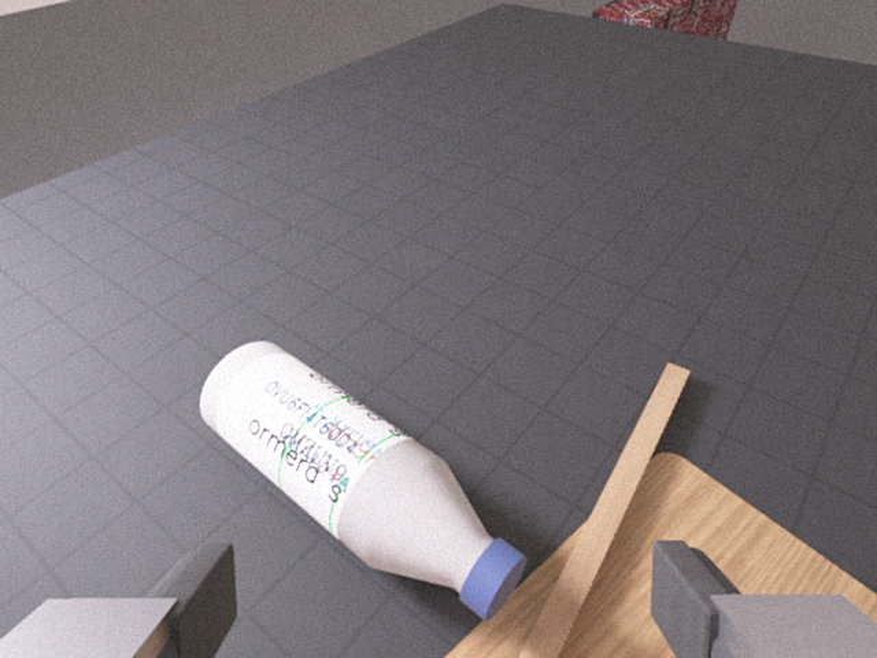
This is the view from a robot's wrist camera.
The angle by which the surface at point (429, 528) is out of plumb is 59°.
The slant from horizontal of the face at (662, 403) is 0°.
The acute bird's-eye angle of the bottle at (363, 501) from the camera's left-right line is 40°.
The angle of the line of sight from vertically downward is 47°.
